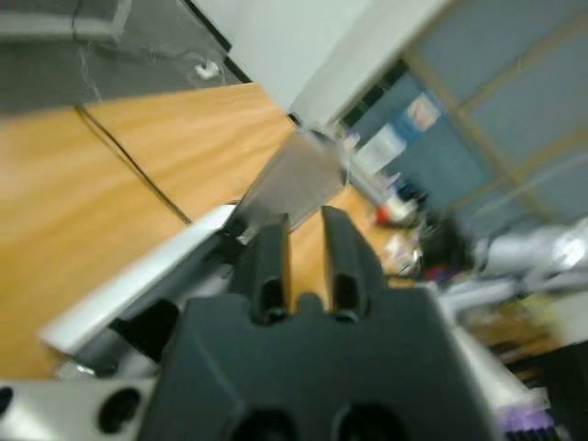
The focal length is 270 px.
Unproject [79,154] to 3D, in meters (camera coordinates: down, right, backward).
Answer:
(-0.132, -0.348, -0.426)

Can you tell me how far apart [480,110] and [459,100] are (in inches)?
5.83

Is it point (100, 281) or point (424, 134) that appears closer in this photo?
point (100, 281)

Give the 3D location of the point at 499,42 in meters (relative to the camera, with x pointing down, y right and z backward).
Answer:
(-1.199, 1.222, -1.630)

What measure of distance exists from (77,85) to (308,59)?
1511 millimetres

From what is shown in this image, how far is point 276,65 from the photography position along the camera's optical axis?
7.228 ft

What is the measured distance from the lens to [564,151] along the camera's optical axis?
170.5 cm

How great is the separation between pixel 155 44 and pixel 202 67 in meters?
0.33

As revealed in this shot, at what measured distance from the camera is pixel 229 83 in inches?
86.08

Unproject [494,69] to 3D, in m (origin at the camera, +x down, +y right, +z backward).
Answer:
(-1.067, 1.230, -1.694)

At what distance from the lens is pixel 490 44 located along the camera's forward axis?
5.430 ft

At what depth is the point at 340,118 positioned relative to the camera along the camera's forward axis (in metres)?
2.23

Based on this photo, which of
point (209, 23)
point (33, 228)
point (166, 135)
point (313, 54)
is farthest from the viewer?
point (209, 23)

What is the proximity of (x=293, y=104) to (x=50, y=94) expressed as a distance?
62.28 inches

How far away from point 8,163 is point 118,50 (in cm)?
177.4

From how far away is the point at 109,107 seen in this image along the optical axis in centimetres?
49.9

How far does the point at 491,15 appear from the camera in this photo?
1594mm

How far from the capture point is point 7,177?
35.3 centimetres

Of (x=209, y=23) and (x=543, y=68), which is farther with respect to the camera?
(x=209, y=23)

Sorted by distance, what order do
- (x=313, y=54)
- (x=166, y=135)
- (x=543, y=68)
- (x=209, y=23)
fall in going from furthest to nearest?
1. (x=209, y=23)
2. (x=313, y=54)
3. (x=543, y=68)
4. (x=166, y=135)

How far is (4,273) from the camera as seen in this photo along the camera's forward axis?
12.13 inches

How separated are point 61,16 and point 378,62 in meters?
1.91

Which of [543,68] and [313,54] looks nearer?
[543,68]
